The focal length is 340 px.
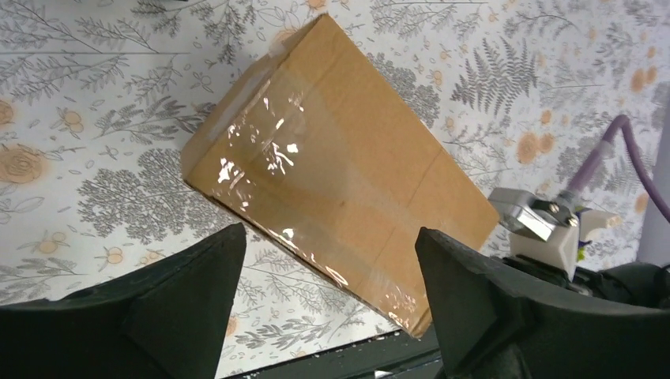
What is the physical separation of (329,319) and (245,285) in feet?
0.375

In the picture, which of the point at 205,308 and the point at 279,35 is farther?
the point at 279,35

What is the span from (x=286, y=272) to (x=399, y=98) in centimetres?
23.8

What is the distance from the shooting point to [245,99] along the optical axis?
170mm

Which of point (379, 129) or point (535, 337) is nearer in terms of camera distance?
point (535, 337)

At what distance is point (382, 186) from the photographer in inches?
8.05

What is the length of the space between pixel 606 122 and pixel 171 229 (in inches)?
26.27

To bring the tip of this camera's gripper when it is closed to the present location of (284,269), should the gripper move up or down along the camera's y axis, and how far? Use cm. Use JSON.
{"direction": "down", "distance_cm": 6.3}

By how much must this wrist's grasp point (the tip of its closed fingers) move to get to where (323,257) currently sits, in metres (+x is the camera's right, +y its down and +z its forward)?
(-0.005, 0.018, 0.048)

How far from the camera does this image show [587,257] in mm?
611

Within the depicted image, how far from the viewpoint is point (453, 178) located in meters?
0.227

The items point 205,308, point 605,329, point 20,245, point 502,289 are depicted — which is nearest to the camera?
point 605,329

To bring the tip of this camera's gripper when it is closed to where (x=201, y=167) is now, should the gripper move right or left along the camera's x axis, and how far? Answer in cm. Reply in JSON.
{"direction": "left", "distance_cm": 6.0}

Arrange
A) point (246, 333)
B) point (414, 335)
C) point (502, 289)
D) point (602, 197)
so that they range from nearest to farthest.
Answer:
point (502, 289)
point (414, 335)
point (246, 333)
point (602, 197)

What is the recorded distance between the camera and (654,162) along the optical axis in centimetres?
64.6

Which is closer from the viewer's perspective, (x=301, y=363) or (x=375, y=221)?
(x=375, y=221)

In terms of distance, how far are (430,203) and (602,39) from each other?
0.514m

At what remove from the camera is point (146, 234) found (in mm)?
302

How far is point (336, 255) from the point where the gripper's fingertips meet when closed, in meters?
0.055

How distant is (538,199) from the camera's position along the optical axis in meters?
0.244

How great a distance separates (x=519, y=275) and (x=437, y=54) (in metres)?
0.362

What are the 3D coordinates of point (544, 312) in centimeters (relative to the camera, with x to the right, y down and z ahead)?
(3.7, 2.1, 6.0)

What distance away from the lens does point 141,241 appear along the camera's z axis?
0.989 ft

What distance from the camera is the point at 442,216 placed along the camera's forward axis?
0.228 metres

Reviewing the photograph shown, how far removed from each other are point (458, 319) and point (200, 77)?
0.286 m

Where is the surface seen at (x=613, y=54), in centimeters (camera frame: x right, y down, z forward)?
(43.9, -21.9, 53.3)

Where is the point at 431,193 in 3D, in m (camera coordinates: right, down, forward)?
(0.062, 0.000, 0.221)
